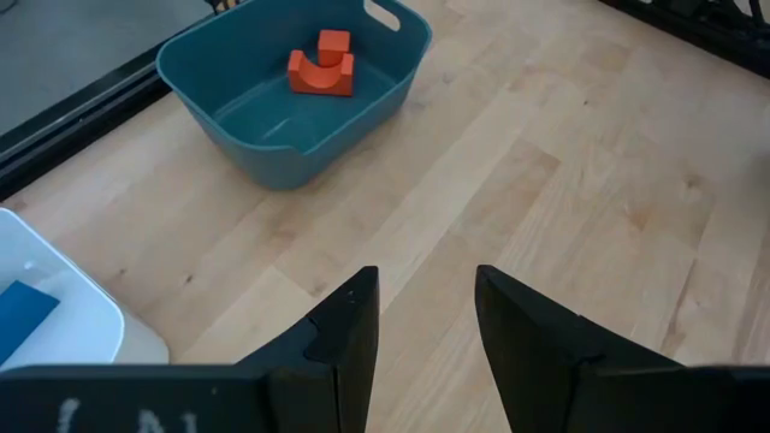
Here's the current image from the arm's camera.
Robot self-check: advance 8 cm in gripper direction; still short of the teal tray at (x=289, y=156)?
Yes
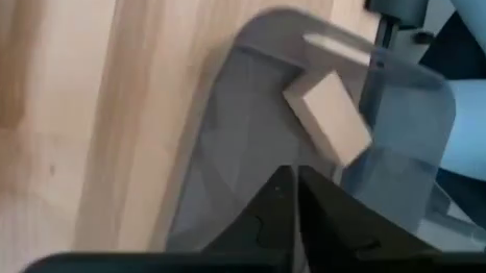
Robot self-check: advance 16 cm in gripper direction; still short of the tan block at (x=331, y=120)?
No
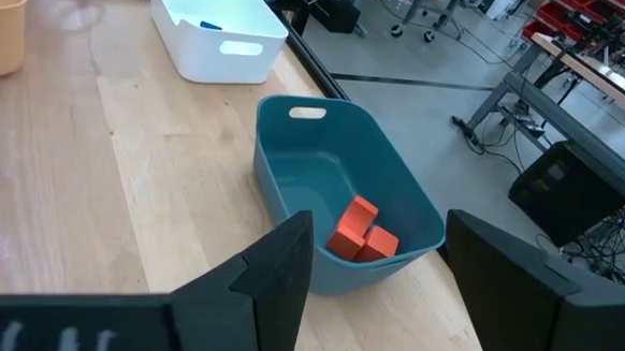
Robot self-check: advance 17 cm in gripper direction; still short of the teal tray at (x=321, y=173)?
Yes
